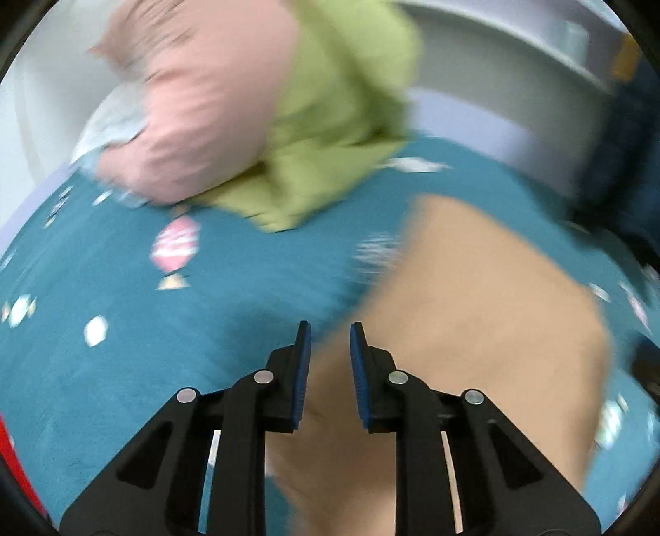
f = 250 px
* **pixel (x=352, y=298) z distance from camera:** 0.269 m.
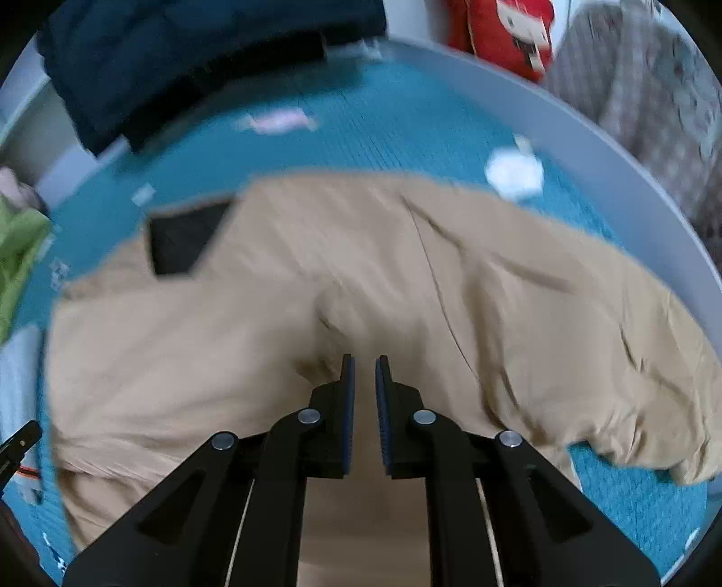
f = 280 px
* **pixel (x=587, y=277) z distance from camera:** 0.146 m.
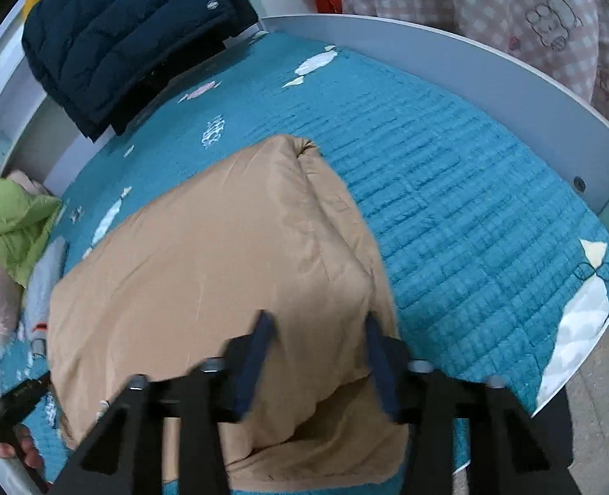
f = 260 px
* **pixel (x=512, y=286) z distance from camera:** 0.125 m.
